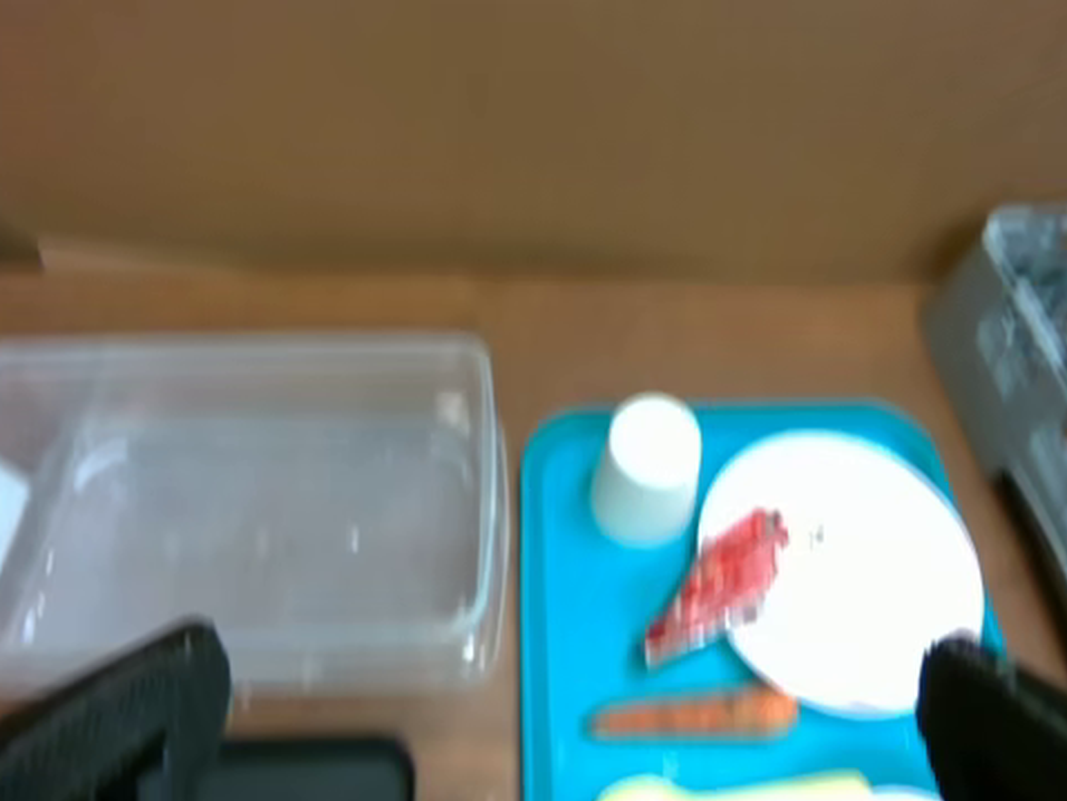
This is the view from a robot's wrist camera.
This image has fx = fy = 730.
### Estimate the real-world distance between the round pale plate at column 878, row 590 and the white cup at column 646, row 476.
18.1 cm

### I'm about to grab the white cup at column 646, row 476. How wide is it?
5.8 cm

